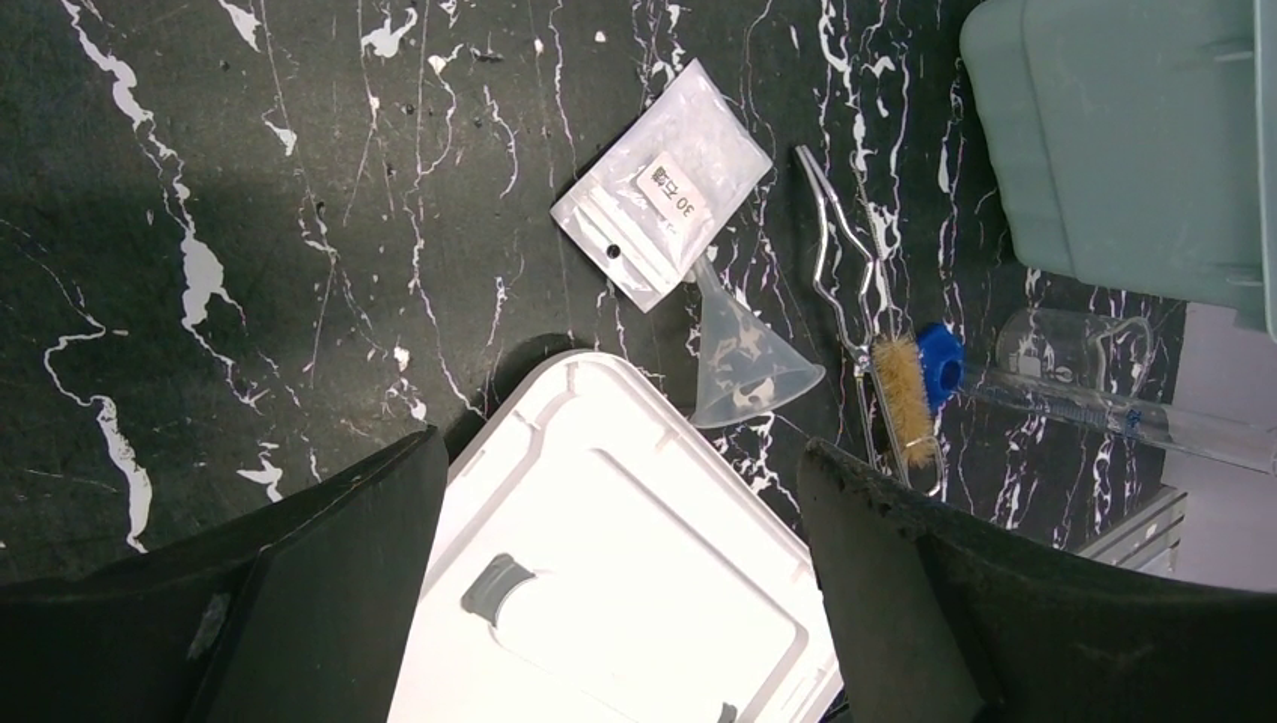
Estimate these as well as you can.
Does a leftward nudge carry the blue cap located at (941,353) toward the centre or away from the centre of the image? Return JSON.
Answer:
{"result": "toward the centre"}
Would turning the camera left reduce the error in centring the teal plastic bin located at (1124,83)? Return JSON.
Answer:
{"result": "no"}
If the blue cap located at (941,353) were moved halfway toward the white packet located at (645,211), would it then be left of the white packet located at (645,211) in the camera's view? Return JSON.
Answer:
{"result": "no"}
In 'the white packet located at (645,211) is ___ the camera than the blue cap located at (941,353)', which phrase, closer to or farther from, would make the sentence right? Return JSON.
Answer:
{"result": "closer to"}
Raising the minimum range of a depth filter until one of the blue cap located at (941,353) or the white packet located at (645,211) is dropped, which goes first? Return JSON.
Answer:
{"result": "the white packet"}
